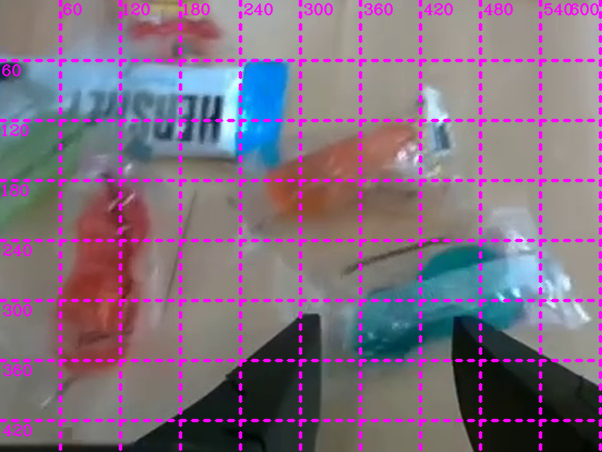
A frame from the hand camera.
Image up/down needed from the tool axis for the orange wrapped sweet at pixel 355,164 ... up
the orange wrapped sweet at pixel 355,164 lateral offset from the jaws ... left by 0.01 meters
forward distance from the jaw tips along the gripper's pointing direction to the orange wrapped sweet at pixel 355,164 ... 0.03 meters
